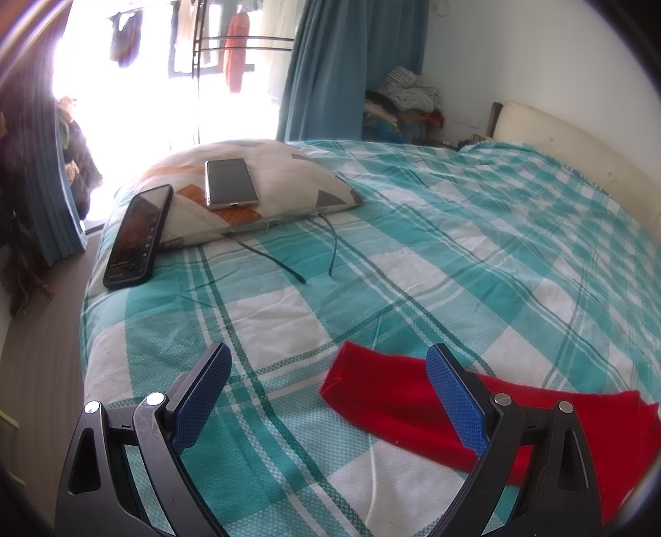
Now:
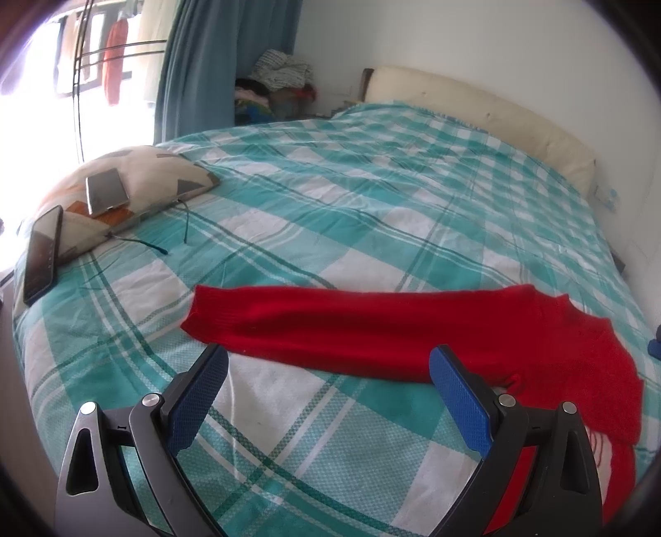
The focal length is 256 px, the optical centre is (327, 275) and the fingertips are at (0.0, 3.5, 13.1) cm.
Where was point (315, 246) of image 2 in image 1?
[476, 316]
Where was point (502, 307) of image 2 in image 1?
[616, 417]
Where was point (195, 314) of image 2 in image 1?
[341, 379]
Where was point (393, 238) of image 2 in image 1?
[543, 319]
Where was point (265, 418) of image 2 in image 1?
[399, 518]
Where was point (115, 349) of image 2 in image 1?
[224, 399]
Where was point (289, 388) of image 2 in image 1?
[435, 491]
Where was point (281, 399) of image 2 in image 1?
[424, 501]
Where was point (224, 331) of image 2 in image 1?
[374, 409]
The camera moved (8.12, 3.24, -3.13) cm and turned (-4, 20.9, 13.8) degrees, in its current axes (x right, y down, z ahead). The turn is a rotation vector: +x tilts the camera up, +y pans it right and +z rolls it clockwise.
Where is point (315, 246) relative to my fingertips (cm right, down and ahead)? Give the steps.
In image 1: (476, 316)
Lens distortion: too large to triangulate
Estimated depth ≈ 30.7 cm
Right of the camera = (x - centre x) · depth / focal length = (315 - 327) · 30.7 / 256 = -1.4 cm
Down from the camera = (y - centre y) · depth / focal length = (246 - 275) · 30.7 / 256 = -3.5 cm
Offset = (right, down, depth) - fingertips = (-1.4, -3.5, 30.7) - (0.0, 3.5, 13.1) = (-1.4, -7.0, 17.6) cm
Would the fingertips close on that exact spot? no
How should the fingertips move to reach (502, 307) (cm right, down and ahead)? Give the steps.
In image 1: (616, 417)
Lens distortion: too large to triangulate
Estimated depth ≈ 24.9 cm
Right of the camera ≈ 20.7 cm
Down from the camera ≈ 3.8 cm
Offset = (right, down, depth) - fingertips = (20.7, 3.8, 24.9) - (0.0, 3.5, 13.1) = (20.7, 0.3, 11.8) cm
Would the fingertips close on that exact spot? no
